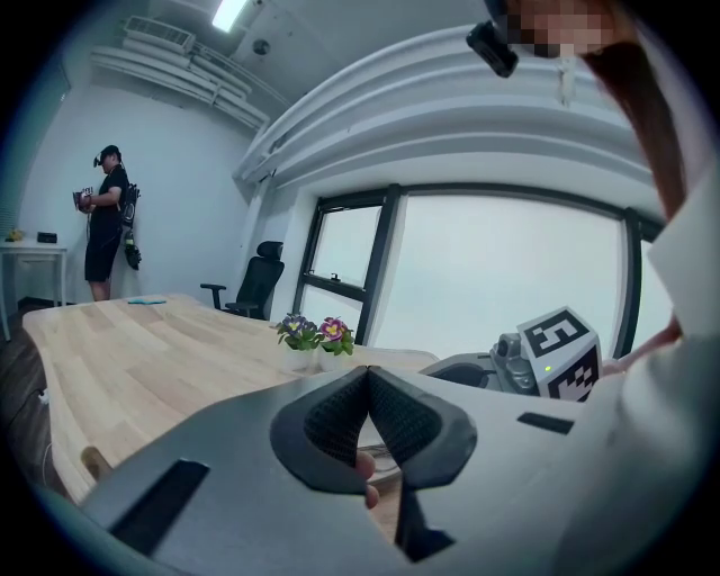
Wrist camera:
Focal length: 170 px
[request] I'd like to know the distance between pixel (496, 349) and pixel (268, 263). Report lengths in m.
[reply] 1.617 m.
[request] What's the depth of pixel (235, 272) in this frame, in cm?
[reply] 172.2 cm.
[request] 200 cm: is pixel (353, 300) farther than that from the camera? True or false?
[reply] False.
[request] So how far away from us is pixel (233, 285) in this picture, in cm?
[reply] 176.8 cm.
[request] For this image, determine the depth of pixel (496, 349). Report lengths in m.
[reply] 0.156 m.
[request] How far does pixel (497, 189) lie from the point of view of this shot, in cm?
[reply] 80.6 cm.
